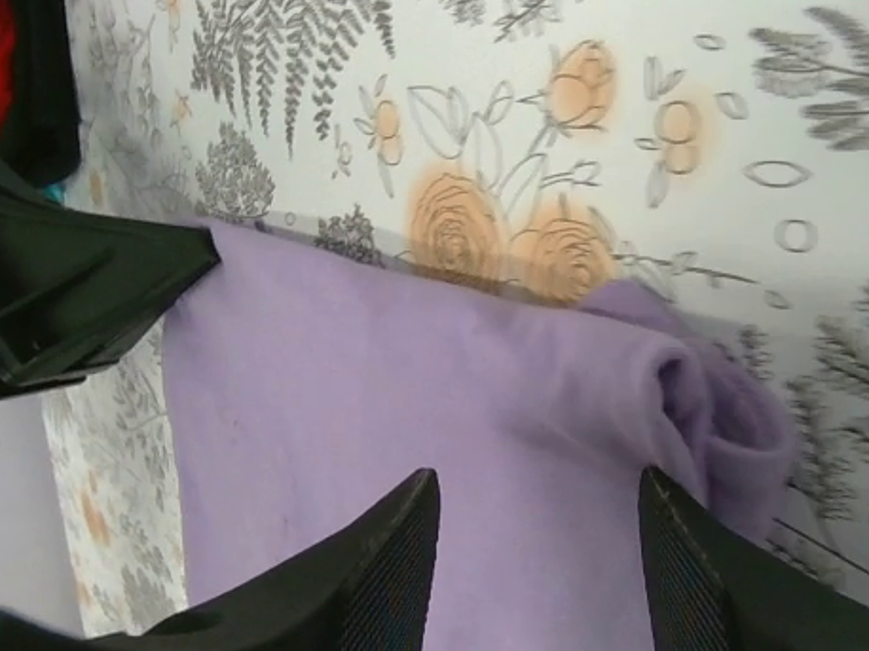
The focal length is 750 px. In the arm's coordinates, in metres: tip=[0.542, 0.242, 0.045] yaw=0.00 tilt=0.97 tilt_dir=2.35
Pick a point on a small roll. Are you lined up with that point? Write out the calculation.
Small roll: at (725, 420)
Where the gripper would land if lowered straight down: (588, 464)
Gap right in the picture ≈ 0.029 m
Gap up in the picture ≈ 0.014 m
Picture right, in the arm's axes = (cos(yaw), sin(yaw)) = (cos(0.00), sin(0.00)) = (1.000, 0.000)
Picture up, in the arm's axes = (-sin(yaw), cos(yaw)) = (0.000, 1.000)
Move = gap right × picture right + gap up × picture up = 0.029 × (1.000, 0.000) + 0.014 × (0.000, 1.000) = (0.029, 0.014) m
Goal = tip + move = (0.542, 0.242) + (0.029, 0.014) = (0.571, 0.256) m
Distance to move = √(0.029² + 0.014²) = 0.032 m
Lined up (within 0.02 m)? 0.032 ≥ 0.02, so no
